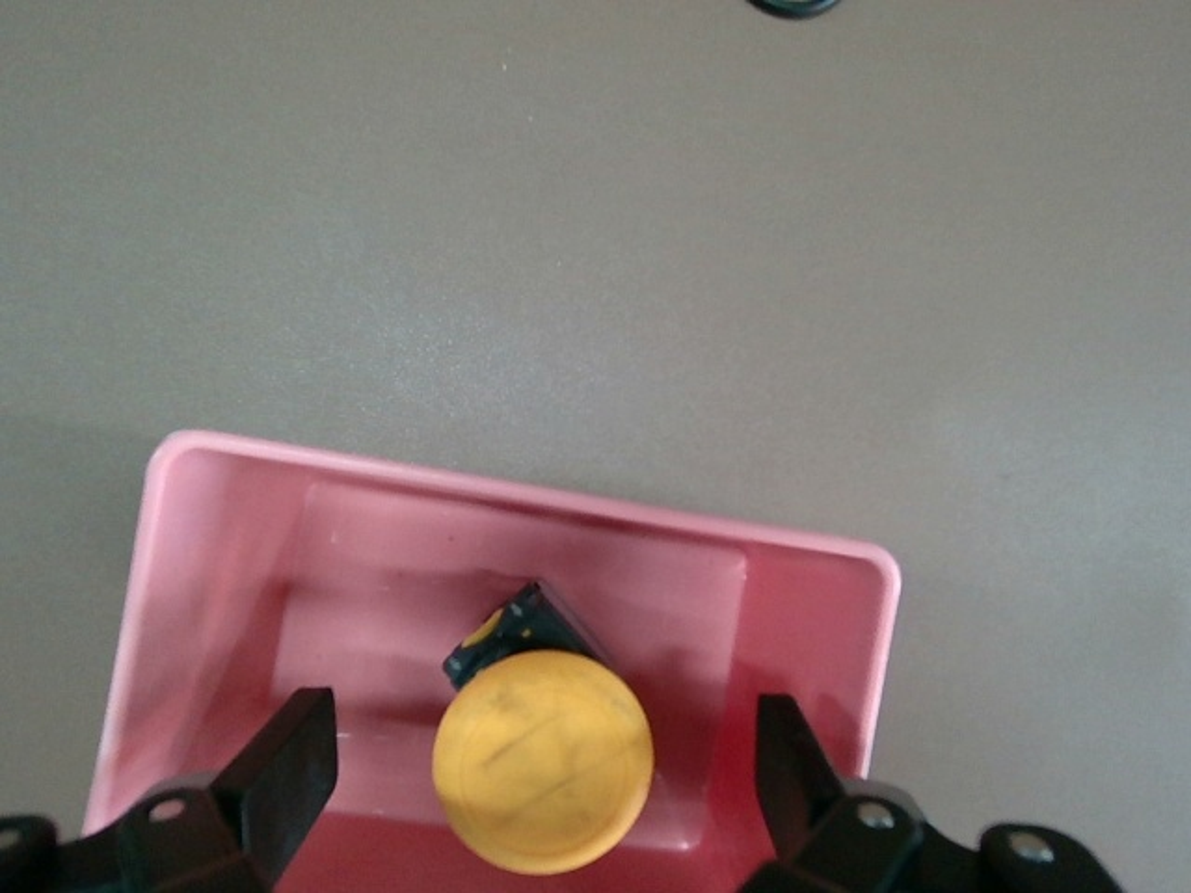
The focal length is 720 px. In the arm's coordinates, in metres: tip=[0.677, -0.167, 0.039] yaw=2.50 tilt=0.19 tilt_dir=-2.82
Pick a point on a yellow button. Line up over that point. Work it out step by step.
Yellow button: pixel (544, 745)
Spot straight below the gripper: (552, 711)
Gap right in the picture: about -0.004 m
Gap up in the picture: about 0.007 m, after correcting for the viewing angle (in raw pixels, the point is below the landing spot)
Picture right, in the arm's axes = (cos(yaw), sin(yaw)) = (cos(2.50), sin(2.50)) = (-0.801, 0.598)
Picture up, in the arm's axes = (-sin(yaw), cos(yaw)) = (-0.598, -0.801)
Move = gap right * picture right + gap up * picture up = -0.004 * (-0.801, 0.598) + 0.007 * (-0.598, -0.801) = (-0.001, -0.008) m
Target = tip + move = (0.677, -0.167) + (-0.001, -0.008) = (0.676, -0.175) m
Distance to move = sqrt((-0.001)^2 + (-0.008)^2) = 0.008 m
Lined up to begin with (within 0.02 m)? 0.008 < 0.02, so yes
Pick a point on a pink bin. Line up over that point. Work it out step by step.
Pink bin: pixel (291, 566)
Spot straight below the gripper: (552, 711)
Gap right in the picture: about -0.070 m
Gap up in the picture: about 0.030 m
Picture right, in the arm's axes = (cos(yaw), sin(yaw)) = (cos(2.50), sin(2.50)) = (-0.801, 0.598)
Picture up, in the arm's axes = (-sin(yaw), cos(yaw)) = (-0.598, -0.801)
Move = gap right * picture right + gap up * picture up = -0.070 * (-0.801, 0.598) + 0.030 * (-0.598, -0.801) = (0.038, -0.066) m
Target = tip + move = (0.677, -0.167) + (0.038, -0.066) = (0.715, -0.233) m
Distance to move = sqrt(0.038^2 + (-0.066)^2) = 0.076 m
Lined up to begin with (within 0.02 m)? 0.076 >= 0.02, so no
